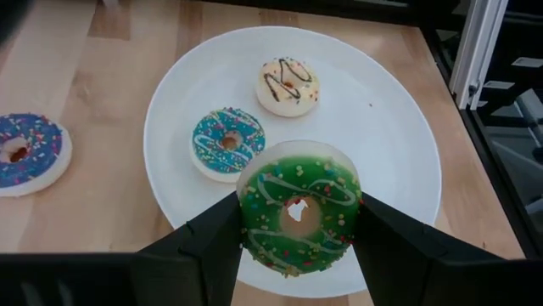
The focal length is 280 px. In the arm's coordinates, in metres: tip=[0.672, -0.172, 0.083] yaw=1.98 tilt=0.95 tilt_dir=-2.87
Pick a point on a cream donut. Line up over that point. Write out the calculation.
Cream donut: at (288, 83)
Spot straight below the gripper: (298, 204)
Error right in the image ≈ 0.007 m, after correcting for the viewing angle (in raw pixels, the point is left of the landing spot)
Error up in the image ≈ 0.111 m
Image right, in the arm's axes = (cos(yaw), sin(yaw)) = (cos(1.98), sin(1.98)) = (-0.398, 0.917)
Image up, in the arm's axes = (-sin(yaw), cos(yaw)) = (-0.917, -0.398)
Move = error right * image right + error up * image up = 0.007 * (-0.398, 0.917) + 0.111 * (-0.917, -0.398) = (-0.105, -0.038) m
New position = tip + move = (0.672, -0.172) + (-0.105, -0.038) = (0.567, -0.210) m
Length of the move = sqrt((-0.105)^2 + (-0.038)^2) = 0.112 m
Lined up already (within 0.02 m)? 0.112 >= 0.02, so no
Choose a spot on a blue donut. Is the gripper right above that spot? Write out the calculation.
Blue donut: at (226, 139)
Spot straight below the gripper: (298, 204)
Error right in the image ≈ -0.033 m
Error up in the image ≈ 0.058 m
Image right, in the arm's axes = (cos(yaw), sin(yaw)) = (cos(1.98), sin(1.98)) = (-0.398, 0.917)
Image up, in the arm's axes = (-sin(yaw), cos(yaw)) = (-0.917, -0.398)
Move = error right * image right + error up * image up = -0.033 * (-0.398, 0.917) + 0.058 * (-0.917, -0.398) = (-0.040, -0.053) m
New position = tip + move = (0.672, -0.172) + (-0.040, -0.053) = (0.632, -0.225) m
Length of the move = sqrt((-0.040)^2 + (-0.053)^2) = 0.066 m
Lined up (within 0.02 m)? 0.066 >= 0.02, so no
